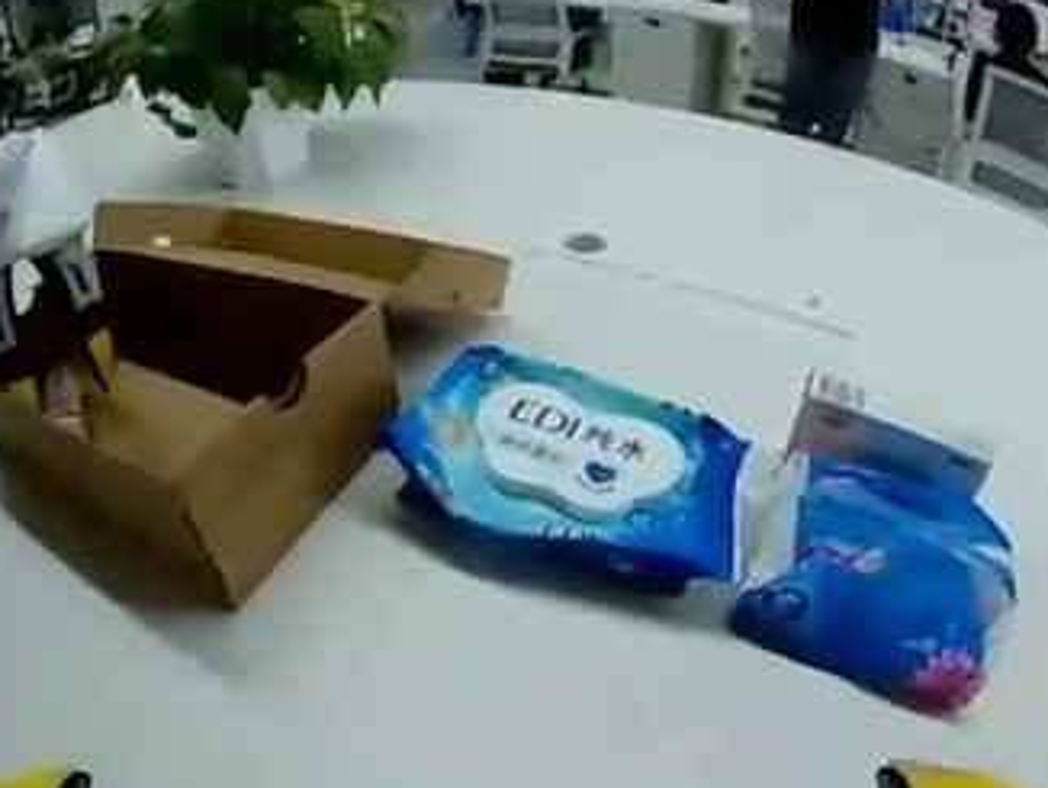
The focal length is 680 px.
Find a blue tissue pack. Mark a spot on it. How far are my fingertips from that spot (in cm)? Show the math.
Where the fingertips would meet: pixel (538, 760), depth: about 12.8 cm
Blue tissue pack: pixel (532, 455), depth: about 33.8 cm
Ahead = object depth - fingertip depth = 33.8 - 12.8 = 21.0 cm
Right of the fingertips: about 1.4 cm
Down from the fingertips: about -7.0 cm
Straight-line distance = sqrt(ahead^2 + right^2 + down^2) = sqrt(21.0^2 + 1.4^2 + (-7.0)^2) = 22.2 cm
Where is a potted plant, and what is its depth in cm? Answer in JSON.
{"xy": [239, 53], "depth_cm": 60.4}
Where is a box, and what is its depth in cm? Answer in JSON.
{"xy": [216, 342], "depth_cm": 43.8}
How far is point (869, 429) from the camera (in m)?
0.316
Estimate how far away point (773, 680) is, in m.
0.281
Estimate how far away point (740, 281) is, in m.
0.536
